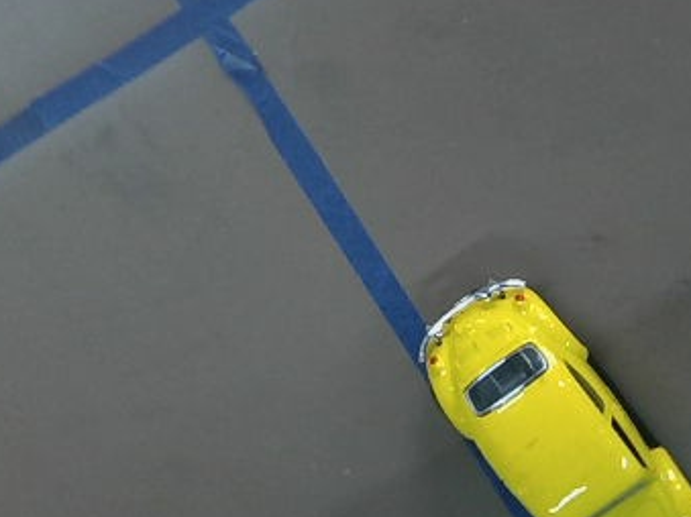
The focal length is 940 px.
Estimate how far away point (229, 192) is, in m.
0.300
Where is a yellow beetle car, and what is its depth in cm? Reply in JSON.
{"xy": [620, 515], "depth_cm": 28.4}
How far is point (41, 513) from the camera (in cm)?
31.9
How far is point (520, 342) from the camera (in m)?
0.281
